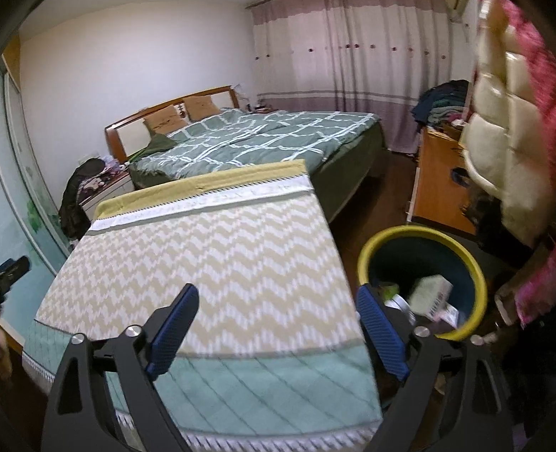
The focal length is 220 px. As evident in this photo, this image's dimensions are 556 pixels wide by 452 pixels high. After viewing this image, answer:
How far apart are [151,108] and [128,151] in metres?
0.598

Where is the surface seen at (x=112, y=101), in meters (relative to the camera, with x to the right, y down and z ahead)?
(-1.856, -1.415, 1.624)

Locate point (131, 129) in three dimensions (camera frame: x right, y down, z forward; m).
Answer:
(-1.654, -1.099, 1.885)

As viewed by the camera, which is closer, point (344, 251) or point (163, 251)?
point (163, 251)

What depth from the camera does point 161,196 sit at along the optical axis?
0.493 meters

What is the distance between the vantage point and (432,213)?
59.5 centimetres

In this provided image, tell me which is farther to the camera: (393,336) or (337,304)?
(337,304)

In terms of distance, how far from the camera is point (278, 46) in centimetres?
260.3

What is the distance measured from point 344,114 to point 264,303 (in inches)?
87.69

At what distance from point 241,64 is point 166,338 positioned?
3.856 m

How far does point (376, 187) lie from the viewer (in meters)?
1.972

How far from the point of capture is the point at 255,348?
19.6cm

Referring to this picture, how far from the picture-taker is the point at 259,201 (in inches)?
16.50

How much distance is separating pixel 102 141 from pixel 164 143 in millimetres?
867

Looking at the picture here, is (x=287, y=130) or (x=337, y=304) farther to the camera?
(x=287, y=130)

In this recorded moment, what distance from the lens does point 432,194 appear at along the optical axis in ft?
2.245

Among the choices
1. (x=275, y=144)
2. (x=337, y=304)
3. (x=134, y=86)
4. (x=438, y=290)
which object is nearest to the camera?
(x=337, y=304)

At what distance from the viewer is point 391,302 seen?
13.66 inches

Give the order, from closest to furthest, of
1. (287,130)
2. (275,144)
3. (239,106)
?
(275,144)
(287,130)
(239,106)

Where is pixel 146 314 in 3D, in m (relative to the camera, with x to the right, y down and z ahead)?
(-0.175, 0.117, 0.236)

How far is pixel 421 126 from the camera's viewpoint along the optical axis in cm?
184.2

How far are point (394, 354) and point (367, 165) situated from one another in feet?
5.907

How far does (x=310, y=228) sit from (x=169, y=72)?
2.971 meters
